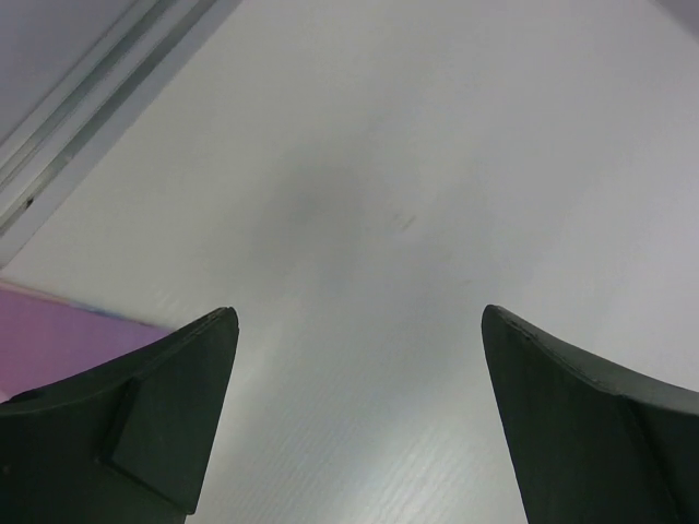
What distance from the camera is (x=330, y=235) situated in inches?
10.07

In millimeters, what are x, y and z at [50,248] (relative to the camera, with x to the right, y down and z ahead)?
(-172, -8, 238)

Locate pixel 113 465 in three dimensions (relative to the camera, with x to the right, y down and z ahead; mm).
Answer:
(-44, 37, 76)

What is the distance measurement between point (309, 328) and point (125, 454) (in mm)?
172

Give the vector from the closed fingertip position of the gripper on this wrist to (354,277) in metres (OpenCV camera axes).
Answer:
(-0.001, -0.010, 0.106)

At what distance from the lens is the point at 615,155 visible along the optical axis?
0.280 meters

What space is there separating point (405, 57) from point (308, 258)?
0.141 metres

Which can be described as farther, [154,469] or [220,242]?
[220,242]

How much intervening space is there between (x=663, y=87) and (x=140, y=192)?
13.62 inches

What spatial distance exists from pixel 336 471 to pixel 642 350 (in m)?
0.209

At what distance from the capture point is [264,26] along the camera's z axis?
260 millimetres

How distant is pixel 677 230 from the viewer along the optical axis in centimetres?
28.2

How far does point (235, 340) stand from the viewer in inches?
5.83

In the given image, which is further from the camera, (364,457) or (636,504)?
(364,457)

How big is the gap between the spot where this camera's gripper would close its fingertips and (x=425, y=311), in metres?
0.118

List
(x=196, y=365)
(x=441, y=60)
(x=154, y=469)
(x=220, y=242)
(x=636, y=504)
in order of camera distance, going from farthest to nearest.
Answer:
(x=441, y=60)
(x=220, y=242)
(x=196, y=365)
(x=154, y=469)
(x=636, y=504)

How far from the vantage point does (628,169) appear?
0.280 metres

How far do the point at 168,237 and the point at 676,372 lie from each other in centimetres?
33.0

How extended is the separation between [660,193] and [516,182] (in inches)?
4.02

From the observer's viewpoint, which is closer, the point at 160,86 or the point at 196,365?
the point at 196,365

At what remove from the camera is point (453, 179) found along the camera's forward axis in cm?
26.7

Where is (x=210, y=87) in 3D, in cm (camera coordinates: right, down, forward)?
(-8.7, -10.5, 25.4)

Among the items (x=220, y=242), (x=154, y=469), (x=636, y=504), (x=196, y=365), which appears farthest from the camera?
(x=220, y=242)

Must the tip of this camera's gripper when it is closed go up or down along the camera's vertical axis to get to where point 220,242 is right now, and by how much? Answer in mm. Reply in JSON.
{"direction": "up", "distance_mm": 31}

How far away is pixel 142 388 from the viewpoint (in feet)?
0.281

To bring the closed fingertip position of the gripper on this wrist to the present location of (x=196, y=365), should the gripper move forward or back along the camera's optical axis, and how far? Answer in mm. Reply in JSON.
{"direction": "back", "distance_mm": 36}

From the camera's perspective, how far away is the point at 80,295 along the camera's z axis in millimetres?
238
